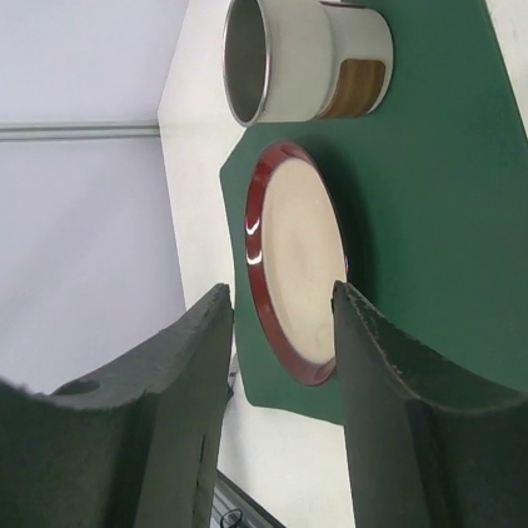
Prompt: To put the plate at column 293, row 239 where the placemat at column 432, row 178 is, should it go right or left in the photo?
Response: right

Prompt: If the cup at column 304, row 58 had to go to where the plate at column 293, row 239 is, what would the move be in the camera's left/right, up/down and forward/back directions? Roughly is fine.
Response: left: 0 centimeters, down: 10 centimeters, forward: 17 centimeters

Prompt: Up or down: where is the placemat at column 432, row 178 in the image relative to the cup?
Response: down

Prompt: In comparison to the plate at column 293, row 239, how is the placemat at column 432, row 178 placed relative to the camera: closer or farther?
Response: closer

